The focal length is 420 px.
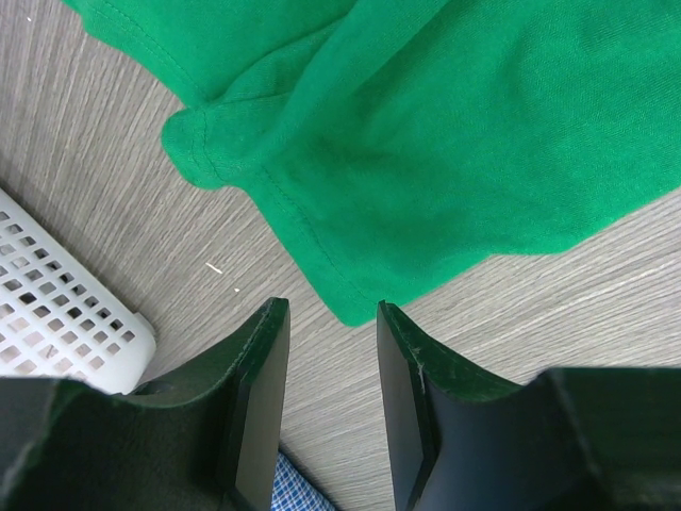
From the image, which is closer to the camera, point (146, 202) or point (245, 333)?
point (245, 333)

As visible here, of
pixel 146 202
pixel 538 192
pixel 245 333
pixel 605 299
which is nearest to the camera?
pixel 245 333

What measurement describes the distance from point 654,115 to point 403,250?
0.284 feet

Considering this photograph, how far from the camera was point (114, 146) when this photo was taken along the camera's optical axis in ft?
0.713

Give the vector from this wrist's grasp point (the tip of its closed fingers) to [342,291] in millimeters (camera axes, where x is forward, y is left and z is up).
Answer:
(33, -4, 4)

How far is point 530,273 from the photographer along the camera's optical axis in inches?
6.48

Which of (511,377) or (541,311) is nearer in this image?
(541,311)

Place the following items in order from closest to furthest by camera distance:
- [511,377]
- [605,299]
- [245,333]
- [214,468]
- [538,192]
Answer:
[214,468]
[245,333]
[538,192]
[605,299]
[511,377]

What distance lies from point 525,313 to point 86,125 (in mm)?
235

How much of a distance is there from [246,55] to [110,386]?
8.04 inches

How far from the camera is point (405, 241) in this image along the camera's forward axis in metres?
0.160

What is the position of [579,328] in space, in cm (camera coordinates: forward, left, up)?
(16.8, -9.7, -2.9)

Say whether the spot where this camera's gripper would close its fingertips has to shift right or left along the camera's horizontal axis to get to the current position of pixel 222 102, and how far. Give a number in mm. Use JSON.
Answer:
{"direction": "left", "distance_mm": 40}

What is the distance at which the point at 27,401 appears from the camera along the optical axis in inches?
1.29

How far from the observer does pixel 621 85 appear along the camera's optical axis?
0.115m

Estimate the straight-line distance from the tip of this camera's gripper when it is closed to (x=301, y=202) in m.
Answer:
0.053

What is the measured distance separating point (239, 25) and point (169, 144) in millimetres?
50

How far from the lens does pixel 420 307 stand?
7.63 inches

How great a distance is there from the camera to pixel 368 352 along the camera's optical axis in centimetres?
22.3

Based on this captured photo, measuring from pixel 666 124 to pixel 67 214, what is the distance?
305mm

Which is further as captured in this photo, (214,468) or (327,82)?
(327,82)

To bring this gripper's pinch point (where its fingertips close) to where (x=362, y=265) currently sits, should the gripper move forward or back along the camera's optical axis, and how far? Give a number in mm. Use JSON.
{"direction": "forward", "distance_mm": 24}

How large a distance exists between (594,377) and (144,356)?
0.942 feet

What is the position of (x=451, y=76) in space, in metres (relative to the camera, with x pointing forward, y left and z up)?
(0.132, -0.035, 0.058)

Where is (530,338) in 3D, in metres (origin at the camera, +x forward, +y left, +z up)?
(0.179, -0.082, -0.035)

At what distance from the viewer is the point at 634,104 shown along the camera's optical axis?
11.6 cm

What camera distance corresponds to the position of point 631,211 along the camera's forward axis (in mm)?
126
